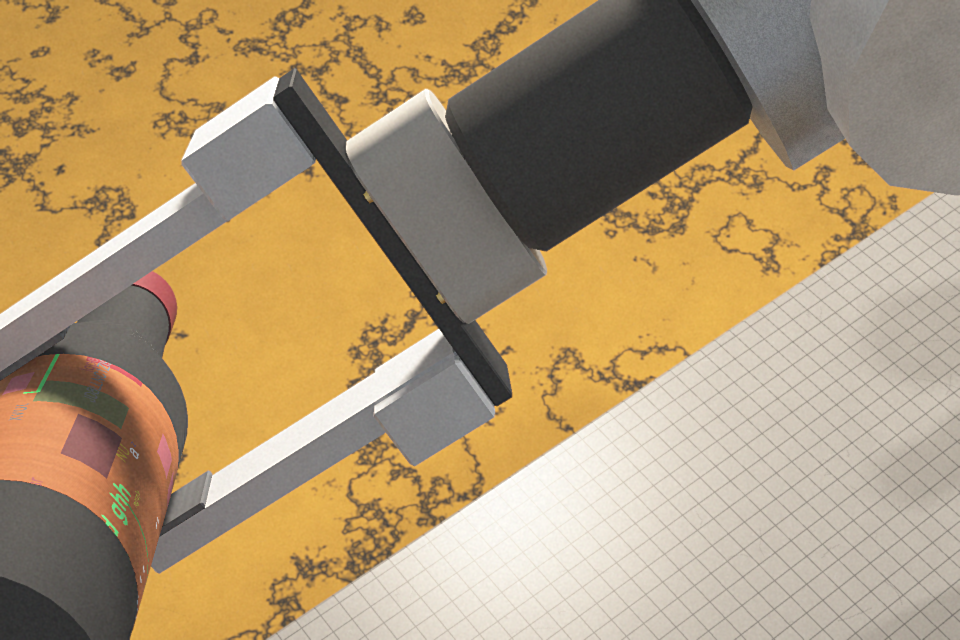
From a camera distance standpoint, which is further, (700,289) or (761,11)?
(700,289)

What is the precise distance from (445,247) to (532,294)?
54.36 inches

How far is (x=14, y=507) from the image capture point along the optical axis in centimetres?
33.9

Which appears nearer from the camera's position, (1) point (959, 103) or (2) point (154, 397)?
(1) point (959, 103)

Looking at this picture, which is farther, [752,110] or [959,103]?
[752,110]

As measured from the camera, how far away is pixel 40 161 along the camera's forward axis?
1914 millimetres

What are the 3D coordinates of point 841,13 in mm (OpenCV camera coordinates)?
(82, -69, 345)

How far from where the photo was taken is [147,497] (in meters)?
0.386

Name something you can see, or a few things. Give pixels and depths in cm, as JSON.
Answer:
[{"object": "bottle", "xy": [89, 470], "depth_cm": 36.7}]

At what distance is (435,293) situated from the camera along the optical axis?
407 mm

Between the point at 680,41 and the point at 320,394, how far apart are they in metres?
1.350

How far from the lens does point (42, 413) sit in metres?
0.383

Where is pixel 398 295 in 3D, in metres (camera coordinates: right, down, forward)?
(-0.095, -0.029, 1.781)

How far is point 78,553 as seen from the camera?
0.336 metres

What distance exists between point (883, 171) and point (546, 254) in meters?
1.442

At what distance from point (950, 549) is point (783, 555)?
0.298 ft

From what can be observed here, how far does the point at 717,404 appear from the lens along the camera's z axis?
88.3 cm

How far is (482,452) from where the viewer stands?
5.412 ft
